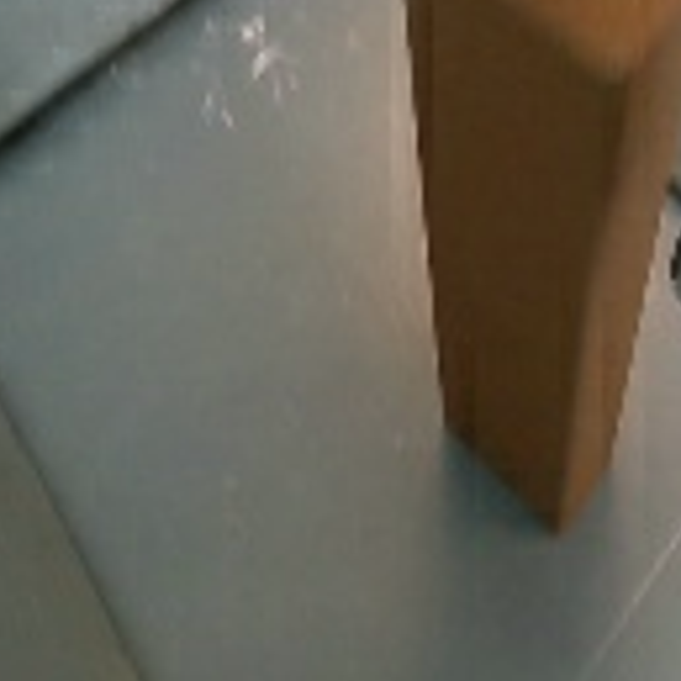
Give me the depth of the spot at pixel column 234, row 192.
31.2 cm

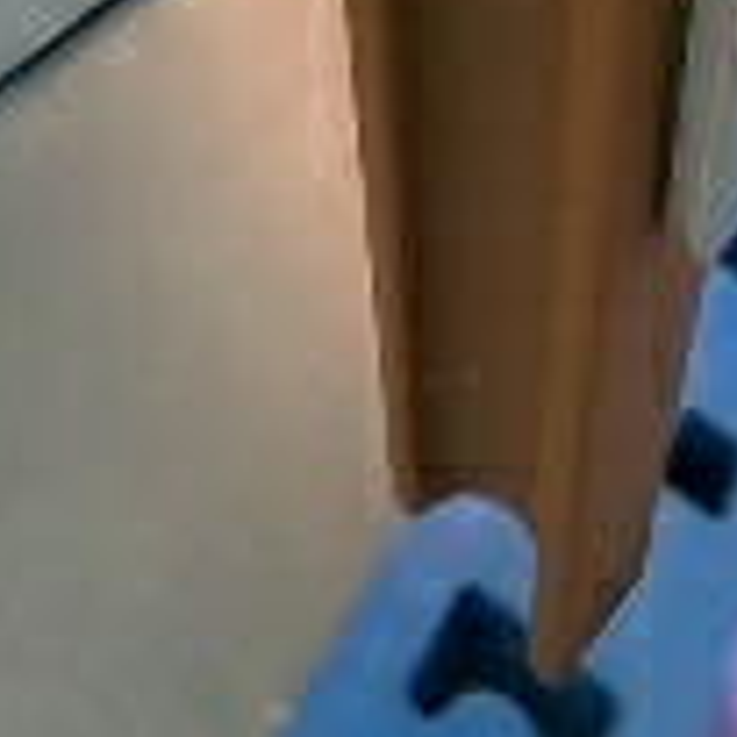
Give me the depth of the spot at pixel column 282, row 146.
45.1 cm

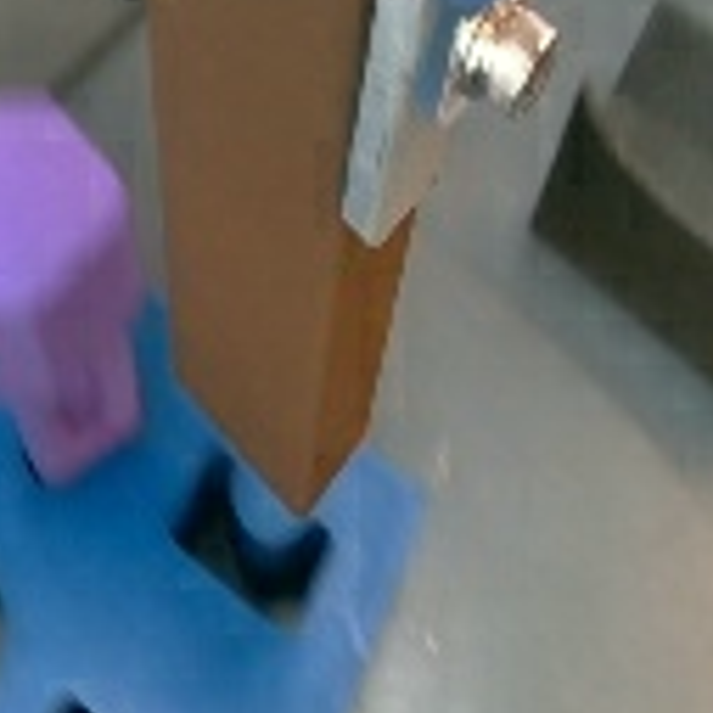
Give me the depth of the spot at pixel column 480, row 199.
43.1 cm

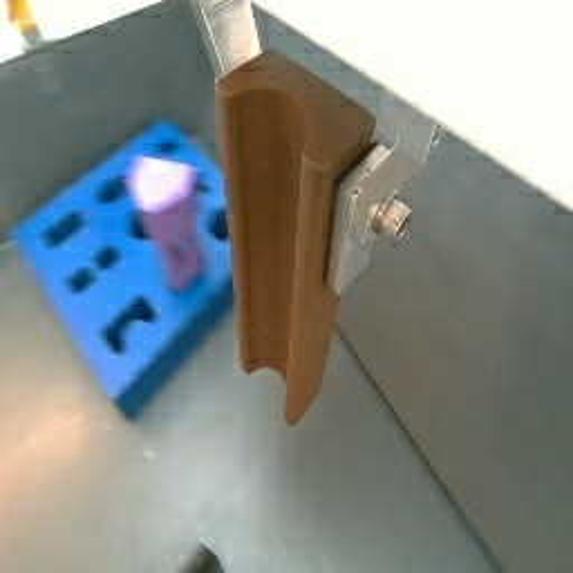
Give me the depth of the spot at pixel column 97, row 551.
32.2 cm

